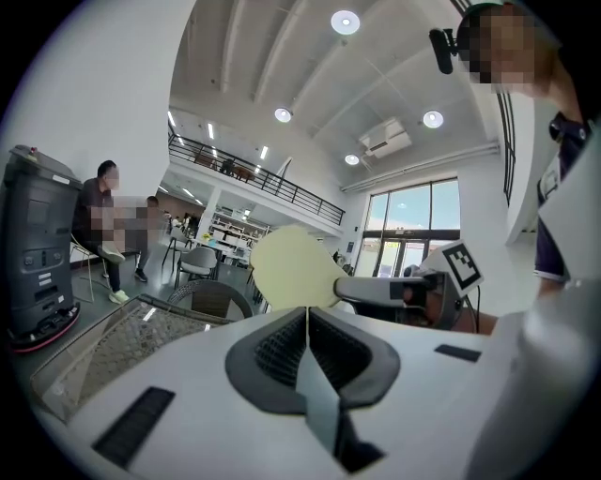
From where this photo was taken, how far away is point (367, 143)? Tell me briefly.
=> From the lens, point (367, 143) is about 4.04 m away.
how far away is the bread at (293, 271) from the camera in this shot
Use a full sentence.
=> From where the picture was taken, the bread at (293, 271) is about 0.19 m away.
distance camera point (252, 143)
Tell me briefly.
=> The distance between the lens and point (252, 143) is 5.19 m.
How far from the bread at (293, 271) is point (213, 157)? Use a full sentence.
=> The distance from point (213, 157) to the bread at (293, 271) is 6.11 m.
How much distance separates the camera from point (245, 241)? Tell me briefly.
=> Point (245, 241) lies at roughly 4.66 m from the camera.
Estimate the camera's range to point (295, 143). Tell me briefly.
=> Point (295, 143) sits 5.20 m from the camera.
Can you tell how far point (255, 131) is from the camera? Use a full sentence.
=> The distance from the camera to point (255, 131) comes out to 4.60 m.
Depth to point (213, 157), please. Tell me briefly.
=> The photo places point (213, 157) at a depth of 4.30 m.
